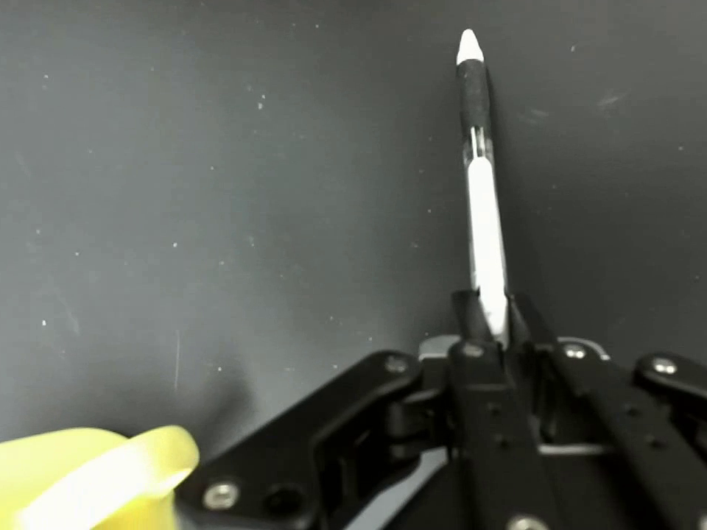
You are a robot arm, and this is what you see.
The camera depth at the table at pixel (278,184) is 23 centimetres.
Comparing the spot at (39,481) and the spot at (403,158), the more distant object is the spot at (403,158).
The spot at (624,155) is farther from the camera than the spot at (564,495) by 11 centimetres.
For the spot at (379,277) versus the spot at (24,44), the deeper object is the spot at (24,44).
The spot at (408,91) sits 22 centimetres from the camera.
